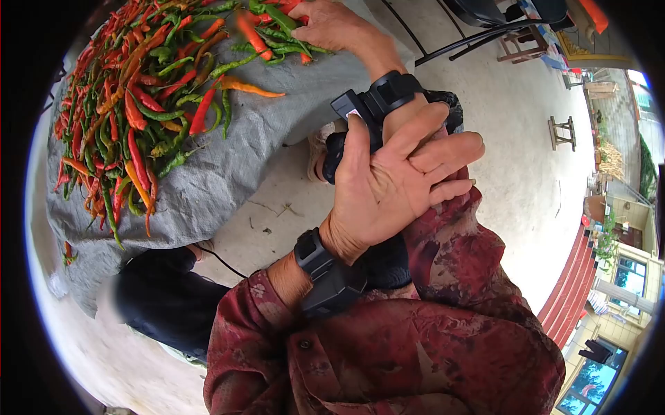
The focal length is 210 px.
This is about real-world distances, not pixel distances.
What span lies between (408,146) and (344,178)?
59 mm

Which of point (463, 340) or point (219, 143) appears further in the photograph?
point (219, 143)

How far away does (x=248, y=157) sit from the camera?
0.236m

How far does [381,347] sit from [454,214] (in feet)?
0.504

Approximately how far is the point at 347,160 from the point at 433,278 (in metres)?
0.134

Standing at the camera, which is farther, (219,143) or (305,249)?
(219,143)

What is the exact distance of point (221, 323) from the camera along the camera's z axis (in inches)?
7.65

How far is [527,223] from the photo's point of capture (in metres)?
1.286

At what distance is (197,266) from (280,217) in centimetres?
34.4

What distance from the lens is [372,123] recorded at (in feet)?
0.705

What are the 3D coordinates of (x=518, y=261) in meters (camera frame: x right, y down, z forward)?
(1.408, 0.406, 1.324)

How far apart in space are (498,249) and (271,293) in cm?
23.4

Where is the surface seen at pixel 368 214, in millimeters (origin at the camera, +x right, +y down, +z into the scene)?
(16, 2, 186)

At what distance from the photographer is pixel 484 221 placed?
102.2cm

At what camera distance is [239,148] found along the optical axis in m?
0.233

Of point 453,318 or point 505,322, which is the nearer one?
point 505,322

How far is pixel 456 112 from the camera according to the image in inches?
26.37

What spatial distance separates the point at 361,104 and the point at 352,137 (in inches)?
2.81

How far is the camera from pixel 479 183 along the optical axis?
3.129 ft

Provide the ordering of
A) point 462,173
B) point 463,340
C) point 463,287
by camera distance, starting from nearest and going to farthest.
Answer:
1. point 463,340
2. point 463,287
3. point 462,173

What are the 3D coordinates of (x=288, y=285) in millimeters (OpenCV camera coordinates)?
(-63, 76, 205)

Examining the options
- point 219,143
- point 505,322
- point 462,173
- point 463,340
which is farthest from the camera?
point 219,143

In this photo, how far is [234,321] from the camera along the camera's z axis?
19.1 cm
